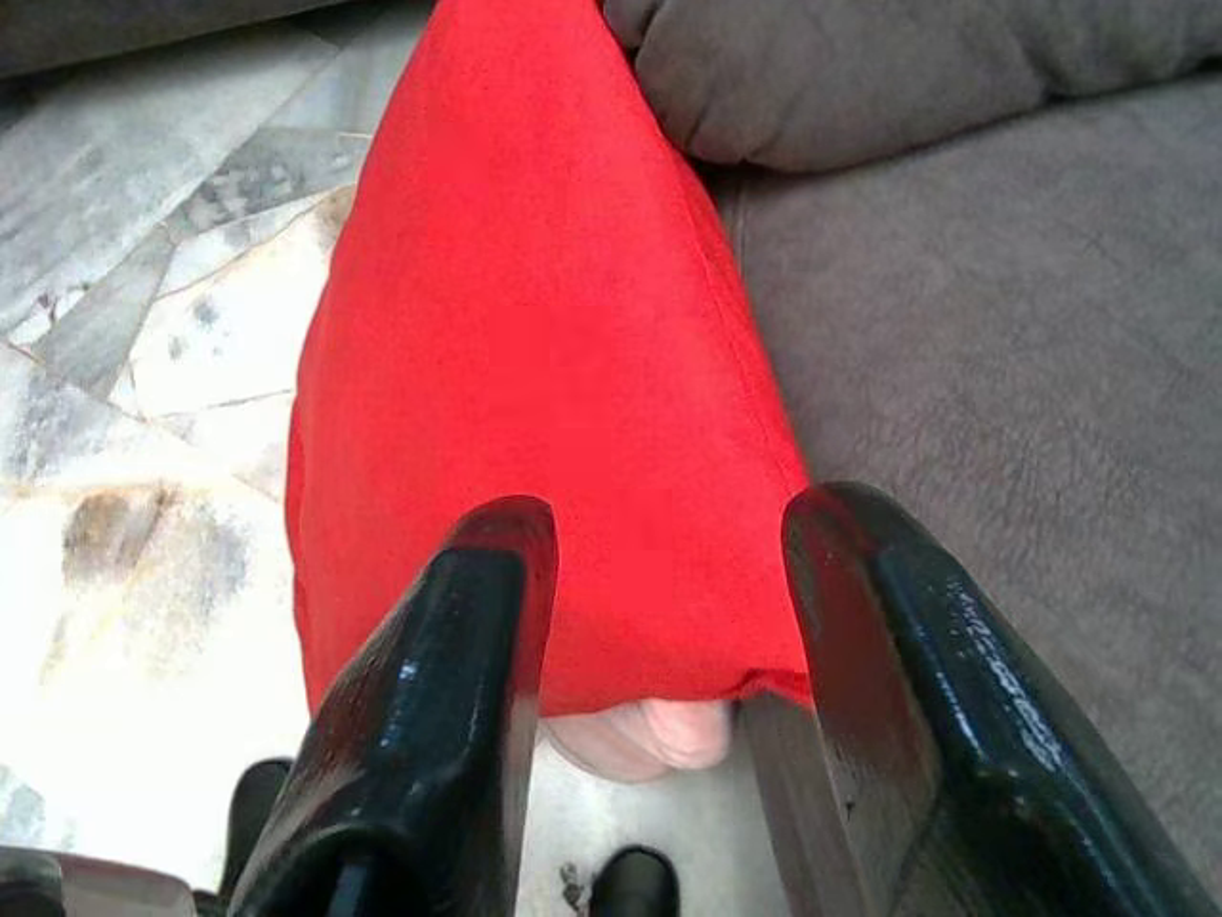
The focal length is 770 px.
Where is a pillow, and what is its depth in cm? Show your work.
Pixel: (778, 85)
Edges: (642, 85), (1135, 85)
Apparent span = 1135 − 642 = 493 px
Real span ≈ 19.2 cm
Depth = focal length × real span ÷ apparent span = 770 × 19.2 ÷ 493 = 30.0 cm
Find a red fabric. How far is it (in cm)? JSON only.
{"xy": [531, 329], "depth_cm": 28.8}
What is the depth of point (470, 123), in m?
0.333
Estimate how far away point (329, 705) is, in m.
0.063
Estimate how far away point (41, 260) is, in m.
0.897
